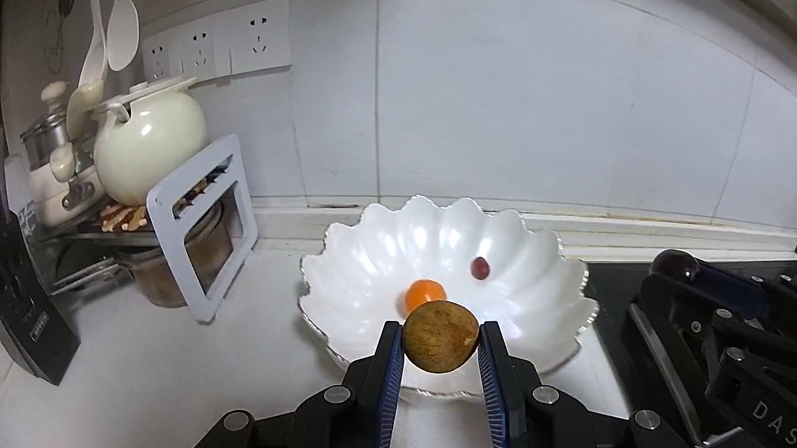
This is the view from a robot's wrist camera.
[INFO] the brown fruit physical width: 2.6cm
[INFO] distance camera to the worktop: 23.5cm
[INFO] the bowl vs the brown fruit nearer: the brown fruit
